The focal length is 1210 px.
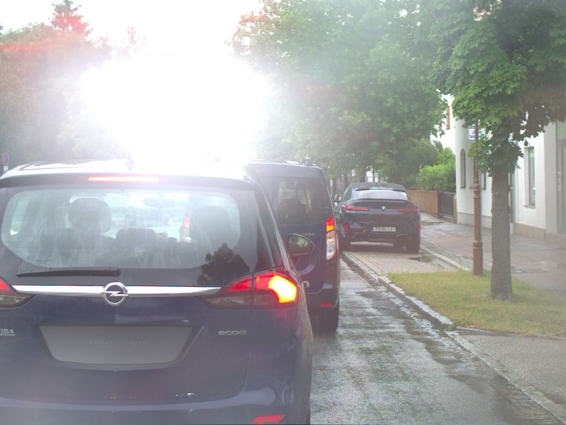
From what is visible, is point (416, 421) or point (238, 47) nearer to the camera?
point (416, 421)

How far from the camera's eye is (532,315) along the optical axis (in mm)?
13783

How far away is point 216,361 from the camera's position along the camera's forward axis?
5.30 meters

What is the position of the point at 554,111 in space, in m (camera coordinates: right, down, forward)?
(3.59, -1.32, 16.05)

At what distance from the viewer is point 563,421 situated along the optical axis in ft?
26.3

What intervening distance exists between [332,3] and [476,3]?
27.6 m

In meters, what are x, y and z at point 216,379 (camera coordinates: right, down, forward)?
(-0.29, 0.73, 5.30)

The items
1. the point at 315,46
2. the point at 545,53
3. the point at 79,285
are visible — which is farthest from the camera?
the point at 315,46

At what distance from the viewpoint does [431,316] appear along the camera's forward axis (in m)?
14.2

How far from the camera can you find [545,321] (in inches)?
513

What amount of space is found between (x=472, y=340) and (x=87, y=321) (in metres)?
7.42

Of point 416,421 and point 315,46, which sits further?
point 315,46

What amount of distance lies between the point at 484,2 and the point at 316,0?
28.5 meters

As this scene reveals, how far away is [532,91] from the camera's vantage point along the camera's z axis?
13675 mm

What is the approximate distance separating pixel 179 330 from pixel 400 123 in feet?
113

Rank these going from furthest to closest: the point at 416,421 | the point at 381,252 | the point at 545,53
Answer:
the point at 381,252 > the point at 545,53 > the point at 416,421

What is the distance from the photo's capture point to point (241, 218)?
17.8ft

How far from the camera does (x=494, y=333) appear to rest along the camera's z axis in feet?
40.8

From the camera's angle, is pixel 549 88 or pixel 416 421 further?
pixel 549 88

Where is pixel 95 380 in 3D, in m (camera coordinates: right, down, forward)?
(-0.81, 0.72, 5.25)

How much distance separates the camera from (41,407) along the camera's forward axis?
5.21 metres

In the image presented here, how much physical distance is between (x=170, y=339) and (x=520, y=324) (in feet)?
26.6

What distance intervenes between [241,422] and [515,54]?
34.8 feet
